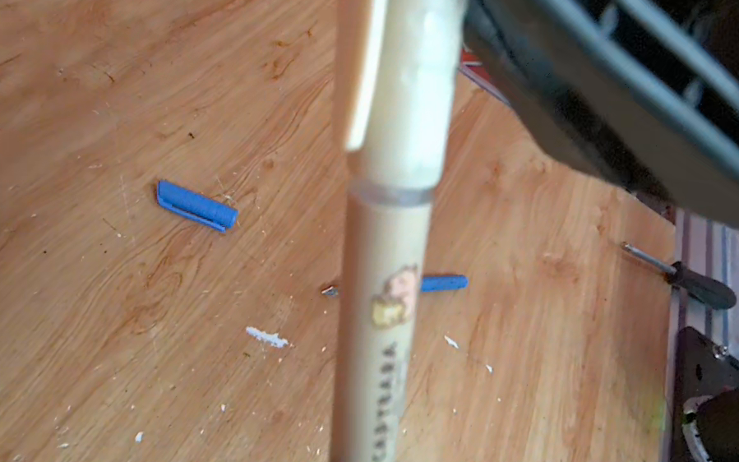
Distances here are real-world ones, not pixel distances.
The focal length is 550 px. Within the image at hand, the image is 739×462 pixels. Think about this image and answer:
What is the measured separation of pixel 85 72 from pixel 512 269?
37.8 cm

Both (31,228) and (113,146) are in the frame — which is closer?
(31,228)

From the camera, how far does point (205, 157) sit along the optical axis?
16.51 inches

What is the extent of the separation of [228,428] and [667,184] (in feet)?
0.980

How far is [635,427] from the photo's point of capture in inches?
17.81

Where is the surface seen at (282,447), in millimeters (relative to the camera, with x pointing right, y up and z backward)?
(-52, -118, -340)

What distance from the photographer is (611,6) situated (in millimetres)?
66

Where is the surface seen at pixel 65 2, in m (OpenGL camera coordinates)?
(-0.253, 0.179, -0.440)

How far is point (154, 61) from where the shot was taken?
447 millimetres

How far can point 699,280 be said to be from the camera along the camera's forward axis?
0.556m

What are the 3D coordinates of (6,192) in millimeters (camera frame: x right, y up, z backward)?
(-231, 24, -346)

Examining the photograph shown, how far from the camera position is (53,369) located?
31.0 cm

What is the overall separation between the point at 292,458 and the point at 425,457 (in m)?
0.089

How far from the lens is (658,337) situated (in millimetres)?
514

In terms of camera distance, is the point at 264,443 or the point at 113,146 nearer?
the point at 264,443

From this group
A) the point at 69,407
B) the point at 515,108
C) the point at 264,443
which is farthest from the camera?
the point at 264,443

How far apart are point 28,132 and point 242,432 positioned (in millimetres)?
239

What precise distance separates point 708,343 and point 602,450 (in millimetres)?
181

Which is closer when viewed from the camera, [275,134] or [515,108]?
[515,108]

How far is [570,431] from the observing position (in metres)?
0.426

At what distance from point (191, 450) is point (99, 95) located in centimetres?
25.2

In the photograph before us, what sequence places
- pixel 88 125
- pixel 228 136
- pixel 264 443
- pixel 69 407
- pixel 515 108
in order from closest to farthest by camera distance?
pixel 515 108, pixel 69 407, pixel 264 443, pixel 88 125, pixel 228 136

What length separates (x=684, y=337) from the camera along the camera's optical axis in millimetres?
522
